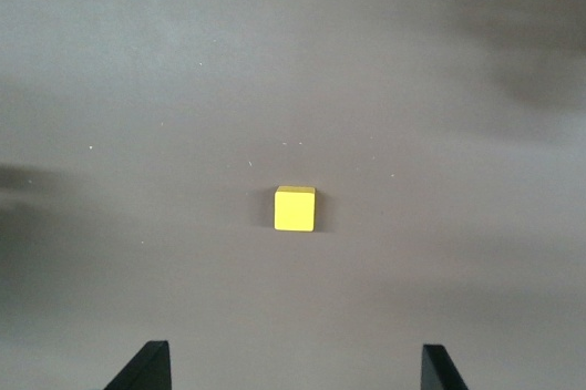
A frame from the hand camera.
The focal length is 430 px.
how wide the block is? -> 5.5 centimeters.
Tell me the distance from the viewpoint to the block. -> 54.2 centimeters.
